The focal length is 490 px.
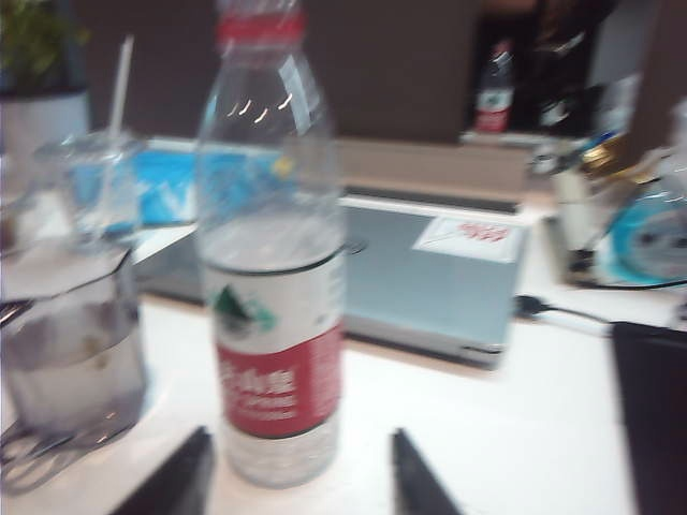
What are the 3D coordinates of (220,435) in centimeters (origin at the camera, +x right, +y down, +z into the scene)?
(-7.5, 10.5, 28.6)

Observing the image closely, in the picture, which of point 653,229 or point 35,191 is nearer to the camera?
point 653,229

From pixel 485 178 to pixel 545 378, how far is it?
0.391 m

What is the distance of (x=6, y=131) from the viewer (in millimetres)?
656

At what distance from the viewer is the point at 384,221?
52.3 cm

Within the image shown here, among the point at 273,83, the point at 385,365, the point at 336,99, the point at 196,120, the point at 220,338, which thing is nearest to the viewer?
the point at 273,83

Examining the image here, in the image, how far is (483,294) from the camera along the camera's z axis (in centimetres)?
38.2

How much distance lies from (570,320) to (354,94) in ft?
1.561

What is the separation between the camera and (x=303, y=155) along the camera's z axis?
0.182 m

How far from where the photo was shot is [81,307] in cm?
24.1

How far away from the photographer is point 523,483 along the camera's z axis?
0.254m

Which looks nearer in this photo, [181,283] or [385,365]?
[385,365]

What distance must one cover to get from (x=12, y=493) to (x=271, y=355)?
16.6 centimetres

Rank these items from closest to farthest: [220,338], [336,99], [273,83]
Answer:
[273,83]
[220,338]
[336,99]

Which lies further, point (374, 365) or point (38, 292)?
point (374, 365)

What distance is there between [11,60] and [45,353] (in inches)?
23.88

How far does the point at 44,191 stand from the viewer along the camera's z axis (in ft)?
2.055

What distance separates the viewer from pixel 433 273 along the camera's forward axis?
1.366 feet

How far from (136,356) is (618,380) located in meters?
0.301

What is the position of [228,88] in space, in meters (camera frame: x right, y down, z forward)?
(-0.045, -0.061, 0.179)

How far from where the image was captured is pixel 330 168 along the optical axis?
195 millimetres

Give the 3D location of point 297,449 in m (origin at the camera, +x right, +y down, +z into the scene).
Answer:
(-0.026, 0.096, 0.244)

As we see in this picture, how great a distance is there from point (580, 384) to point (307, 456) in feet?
0.615
